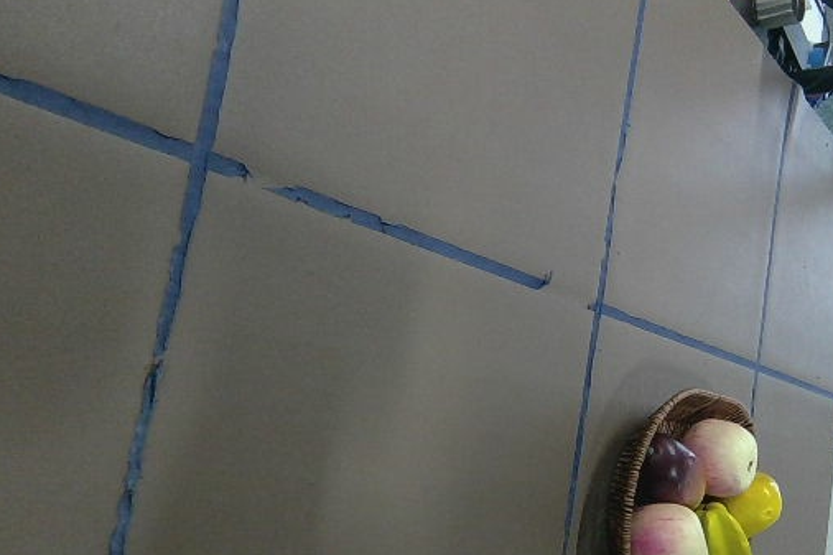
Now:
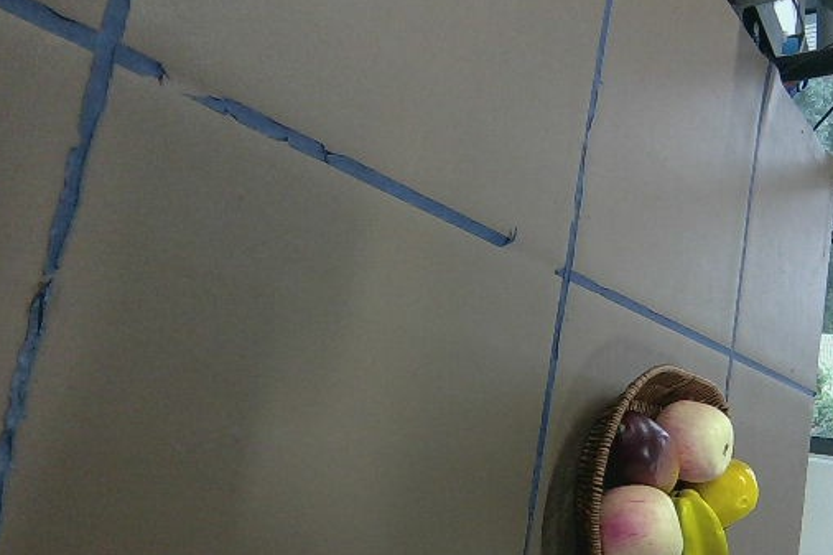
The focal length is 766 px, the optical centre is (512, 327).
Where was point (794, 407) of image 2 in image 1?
[820, 414]
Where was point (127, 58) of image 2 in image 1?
[217, 164]
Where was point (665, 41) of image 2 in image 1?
[691, 78]
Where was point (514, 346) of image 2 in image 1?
[550, 380]
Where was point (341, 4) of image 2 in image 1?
[394, 89]
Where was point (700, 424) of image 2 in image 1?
[725, 442]
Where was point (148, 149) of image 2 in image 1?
[235, 239]
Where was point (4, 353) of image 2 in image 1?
[124, 426]
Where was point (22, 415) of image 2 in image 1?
[139, 477]
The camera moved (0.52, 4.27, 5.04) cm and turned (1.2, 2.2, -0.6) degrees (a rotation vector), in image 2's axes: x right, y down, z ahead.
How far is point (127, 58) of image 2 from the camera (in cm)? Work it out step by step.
Same point in image 1: (217, 164)
Lens distortion: small
Without the rotation = (217, 164) rotated by (-1.2, -2.2, 0.6) degrees = (186, 175)
Parallax in y = 175 - 58 = 117 px
Pixels from centre = 175 - 327 = -152 px
Depth = (focal length × move down - pixels from centre × move ahead) / parallax = (766 × 4.27 - (-152) × 5.04) / 117 = (3270.82 - (-766.08)) / 117 = 4036.9 / 117 = 34.5 cm
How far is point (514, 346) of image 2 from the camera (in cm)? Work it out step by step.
Same point in image 1: (550, 380)
Lens distortion: small
Without the rotation = (550, 380) rotated by (-1.2, -2.2, 0.6) degrees = (520, 396)
Parallax in y = 396 - 346 = 50 px
Pixels from centre = 396 - 327 = 69 px
Depth = (focal length × move down - pixels from centre × move ahead) / parallax = (766 × 4.27 - 69 × 5.04) / 50 = (3270.82 - 347.76) / 50 = 2923.06 / 50 = 58.5 cm
